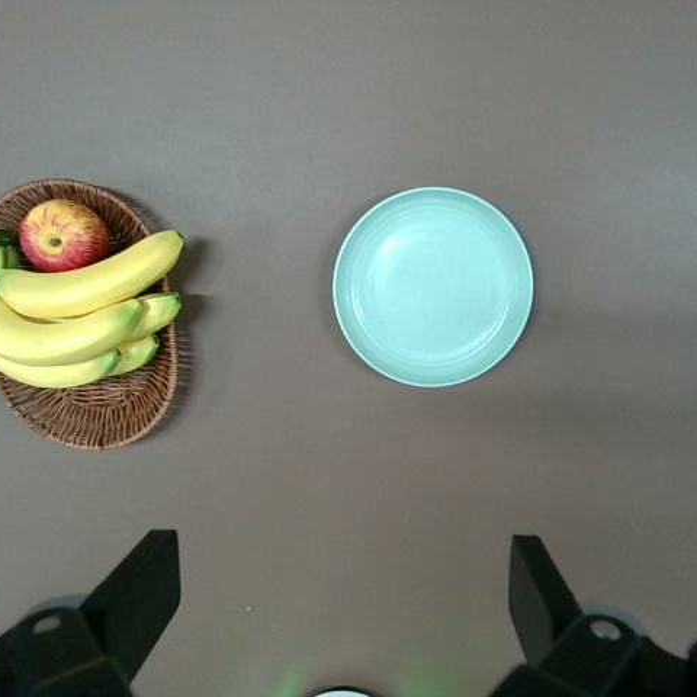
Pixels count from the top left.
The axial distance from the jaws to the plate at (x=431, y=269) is 423 mm.
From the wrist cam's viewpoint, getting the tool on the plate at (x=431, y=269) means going up.
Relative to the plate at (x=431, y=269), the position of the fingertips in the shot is lower.
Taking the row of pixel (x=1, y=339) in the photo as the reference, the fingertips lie below it.
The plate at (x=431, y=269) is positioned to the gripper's right.
